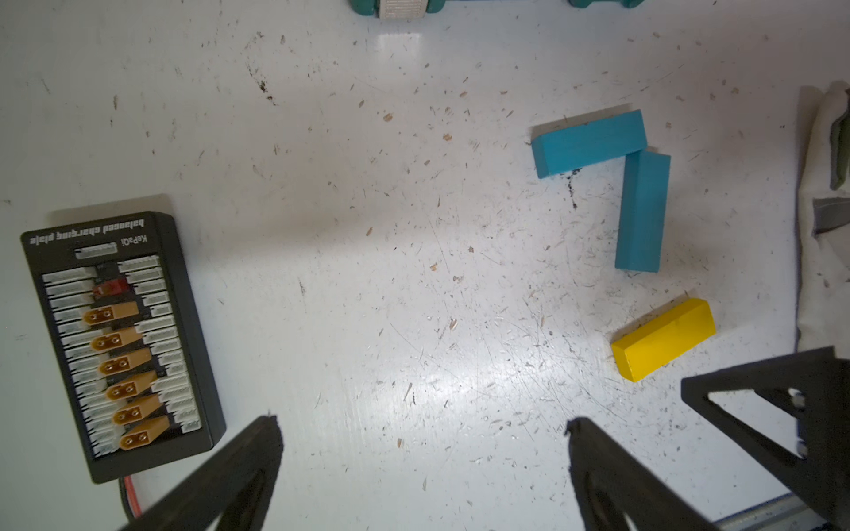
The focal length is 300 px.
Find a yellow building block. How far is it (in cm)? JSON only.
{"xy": [661, 338], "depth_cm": 25.2}
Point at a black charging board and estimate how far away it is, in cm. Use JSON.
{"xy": [115, 340], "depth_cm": 16.9}
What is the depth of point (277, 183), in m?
0.204
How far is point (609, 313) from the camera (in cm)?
25.6
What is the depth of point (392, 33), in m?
0.213
